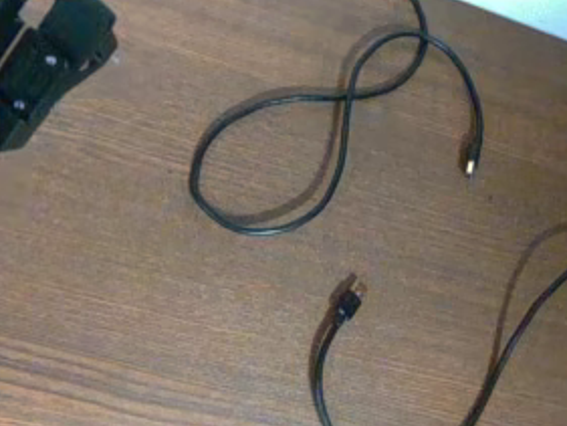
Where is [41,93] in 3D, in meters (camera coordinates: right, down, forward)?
(-0.087, -0.043, 0.233)

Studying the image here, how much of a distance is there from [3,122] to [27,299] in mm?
225

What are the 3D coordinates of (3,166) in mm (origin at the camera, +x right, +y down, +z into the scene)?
(-193, -32, 451)

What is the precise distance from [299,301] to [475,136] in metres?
0.23

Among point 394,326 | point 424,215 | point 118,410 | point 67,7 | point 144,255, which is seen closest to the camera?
point 67,7

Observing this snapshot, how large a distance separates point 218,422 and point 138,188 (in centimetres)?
17.4

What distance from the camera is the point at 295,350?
481 millimetres

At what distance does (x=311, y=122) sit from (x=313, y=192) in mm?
61

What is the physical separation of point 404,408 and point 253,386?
120 millimetres

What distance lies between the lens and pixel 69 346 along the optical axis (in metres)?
0.43

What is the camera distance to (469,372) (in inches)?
20.52

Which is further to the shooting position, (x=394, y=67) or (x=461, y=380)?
(x=394, y=67)

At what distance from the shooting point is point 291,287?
0.49 metres

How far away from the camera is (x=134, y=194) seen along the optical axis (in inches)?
18.67

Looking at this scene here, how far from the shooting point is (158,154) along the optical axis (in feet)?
1.60

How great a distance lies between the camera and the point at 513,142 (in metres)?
0.60

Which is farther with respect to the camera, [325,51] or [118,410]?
[325,51]

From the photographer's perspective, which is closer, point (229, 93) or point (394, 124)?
point (229, 93)

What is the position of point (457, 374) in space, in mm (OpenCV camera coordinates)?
(137, 127, 517)

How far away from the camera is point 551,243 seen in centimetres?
58.3

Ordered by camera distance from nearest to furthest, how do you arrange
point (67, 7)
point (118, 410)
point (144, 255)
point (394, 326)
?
point (67, 7) → point (118, 410) → point (144, 255) → point (394, 326)

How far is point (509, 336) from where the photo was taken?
0.54 metres

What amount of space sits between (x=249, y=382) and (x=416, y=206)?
20.2 centimetres
